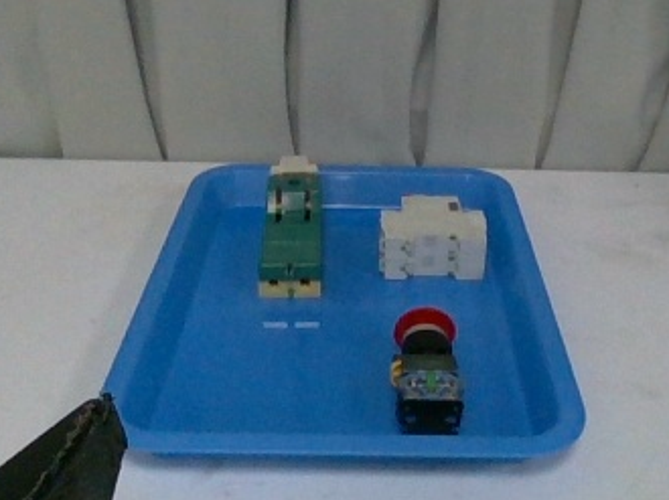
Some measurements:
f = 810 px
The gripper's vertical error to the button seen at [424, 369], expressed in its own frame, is 22.9 centimeters down.
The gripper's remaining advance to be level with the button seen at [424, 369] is 28.6 centimeters.
